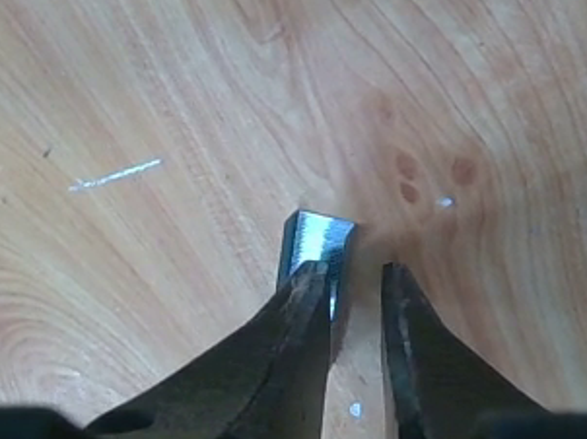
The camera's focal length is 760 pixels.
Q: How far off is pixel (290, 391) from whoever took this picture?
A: Roughly 9.1 cm.
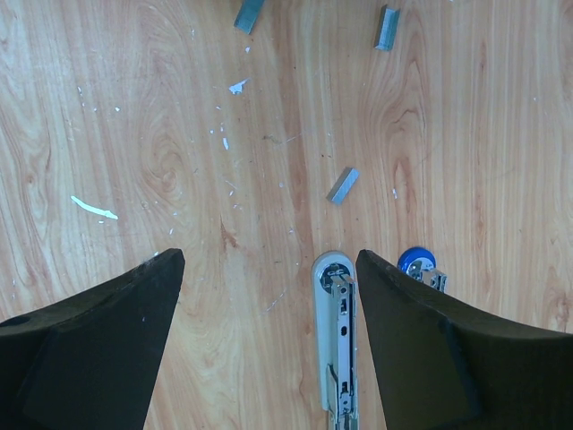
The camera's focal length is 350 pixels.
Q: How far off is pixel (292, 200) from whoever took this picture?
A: Roughly 28.7 cm.
